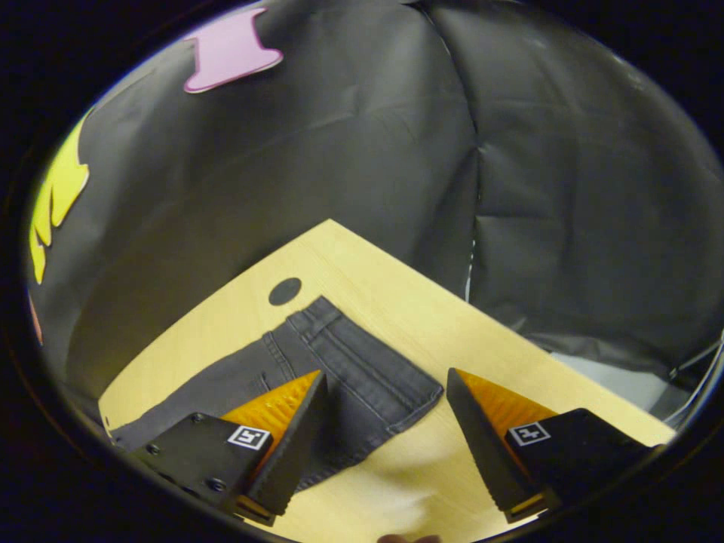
[request] What is the depth value of the spot at (x=443, y=335) (mm)?
[reply] 188 mm from the camera.
[request] What's the camera depth reading for the spot at (x=421, y=352) (mm)?
[reply] I'd say 183 mm.
[request] Taking 150 mm as the threshold, is the spot at (x=337, y=359) beyond it from the camera?
[reply] yep
[request] distance from camera to the spot at (x=213, y=163) (mm)?
[reply] Roughly 293 mm from the viewpoint.
